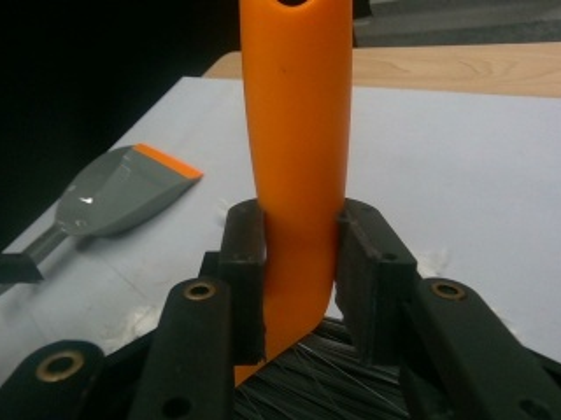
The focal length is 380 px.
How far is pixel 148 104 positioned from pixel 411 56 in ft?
1.580

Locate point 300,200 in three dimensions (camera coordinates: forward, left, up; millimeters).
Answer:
(91, -5, 2)

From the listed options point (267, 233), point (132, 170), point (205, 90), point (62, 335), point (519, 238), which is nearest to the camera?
point (267, 233)

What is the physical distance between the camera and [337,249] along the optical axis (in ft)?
0.332

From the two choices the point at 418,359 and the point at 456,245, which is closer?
the point at 418,359

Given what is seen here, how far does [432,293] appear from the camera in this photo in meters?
0.072

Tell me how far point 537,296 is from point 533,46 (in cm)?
26.9

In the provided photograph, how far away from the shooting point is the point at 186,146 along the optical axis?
482 millimetres

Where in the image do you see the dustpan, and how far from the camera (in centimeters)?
(114, 198), 47.6 centimeters

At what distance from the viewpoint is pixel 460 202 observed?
269mm

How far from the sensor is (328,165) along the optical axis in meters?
0.089

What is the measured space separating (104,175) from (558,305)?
19.38 inches

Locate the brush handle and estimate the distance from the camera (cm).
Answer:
(297, 132), 8.4 cm

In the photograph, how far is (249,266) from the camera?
0.074 metres

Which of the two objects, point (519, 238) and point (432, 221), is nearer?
point (519, 238)

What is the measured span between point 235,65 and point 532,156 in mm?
473

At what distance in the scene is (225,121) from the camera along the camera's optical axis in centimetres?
47.9

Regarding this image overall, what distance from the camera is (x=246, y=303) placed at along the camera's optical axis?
7.6 centimetres

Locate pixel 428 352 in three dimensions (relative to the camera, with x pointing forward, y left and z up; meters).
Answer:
(0.069, -0.026, -0.026)
